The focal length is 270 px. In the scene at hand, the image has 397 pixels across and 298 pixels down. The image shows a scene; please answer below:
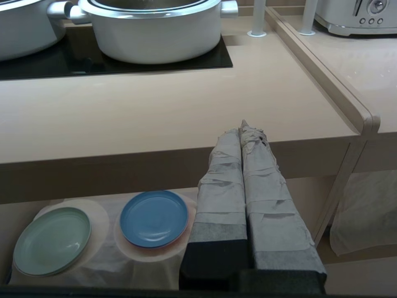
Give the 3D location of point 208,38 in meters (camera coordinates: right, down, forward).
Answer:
(0.024, -0.255, 0.616)

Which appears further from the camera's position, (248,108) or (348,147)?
(248,108)

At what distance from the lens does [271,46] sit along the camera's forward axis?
67.9cm

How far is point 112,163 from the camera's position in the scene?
0.401 metres

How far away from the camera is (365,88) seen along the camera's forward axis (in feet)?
1.653

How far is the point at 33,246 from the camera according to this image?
0.741m

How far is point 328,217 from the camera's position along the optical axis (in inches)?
21.97

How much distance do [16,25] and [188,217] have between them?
2.029ft

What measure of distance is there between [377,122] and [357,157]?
2.73 inches

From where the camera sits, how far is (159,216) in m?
0.783

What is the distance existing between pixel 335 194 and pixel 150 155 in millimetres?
368

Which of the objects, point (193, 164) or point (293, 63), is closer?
point (193, 164)

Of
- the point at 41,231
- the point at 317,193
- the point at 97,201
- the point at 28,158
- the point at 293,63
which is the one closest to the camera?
the point at 28,158

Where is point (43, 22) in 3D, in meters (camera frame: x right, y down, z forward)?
(-0.370, -0.305, 0.666)

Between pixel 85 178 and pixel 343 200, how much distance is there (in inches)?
25.13

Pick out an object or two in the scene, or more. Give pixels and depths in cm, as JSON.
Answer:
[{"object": "mint green plate", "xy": [51, 241], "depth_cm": 74.8}, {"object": "light blue plate", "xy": [154, 218], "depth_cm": 78.0}]

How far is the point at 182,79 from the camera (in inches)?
22.03

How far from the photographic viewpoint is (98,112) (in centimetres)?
48.0
